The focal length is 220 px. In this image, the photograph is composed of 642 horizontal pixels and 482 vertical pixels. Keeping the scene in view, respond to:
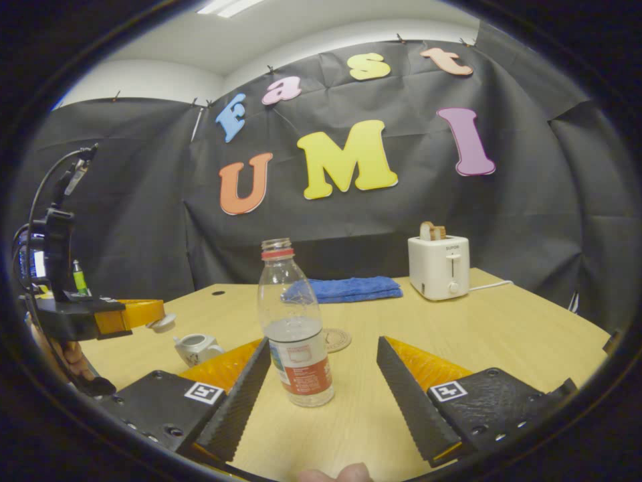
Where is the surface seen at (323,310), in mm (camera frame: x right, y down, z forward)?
(6, 209, 537)

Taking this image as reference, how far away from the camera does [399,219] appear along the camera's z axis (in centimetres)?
69.5

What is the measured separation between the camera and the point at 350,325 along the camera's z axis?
16.70 inches

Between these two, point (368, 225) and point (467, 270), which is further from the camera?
point (368, 225)

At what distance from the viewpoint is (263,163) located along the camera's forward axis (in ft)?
2.960

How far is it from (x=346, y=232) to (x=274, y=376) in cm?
59.2

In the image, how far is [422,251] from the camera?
1.661 ft

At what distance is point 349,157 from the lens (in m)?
0.755

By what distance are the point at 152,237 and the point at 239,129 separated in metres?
0.817

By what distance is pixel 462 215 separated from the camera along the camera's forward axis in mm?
614

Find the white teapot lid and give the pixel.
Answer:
(164,323)

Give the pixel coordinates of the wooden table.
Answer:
[497,335]

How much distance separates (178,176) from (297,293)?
1.324m

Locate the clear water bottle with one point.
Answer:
[297,328]

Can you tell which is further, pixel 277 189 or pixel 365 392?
pixel 277 189

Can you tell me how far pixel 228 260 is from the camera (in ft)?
3.182

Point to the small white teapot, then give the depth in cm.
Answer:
(195,349), 25.0 cm

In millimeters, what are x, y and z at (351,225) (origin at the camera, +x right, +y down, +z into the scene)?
(108, -61, 754)

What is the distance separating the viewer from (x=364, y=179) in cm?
73.7

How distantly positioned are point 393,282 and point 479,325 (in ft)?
1.063

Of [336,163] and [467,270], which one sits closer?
[467,270]
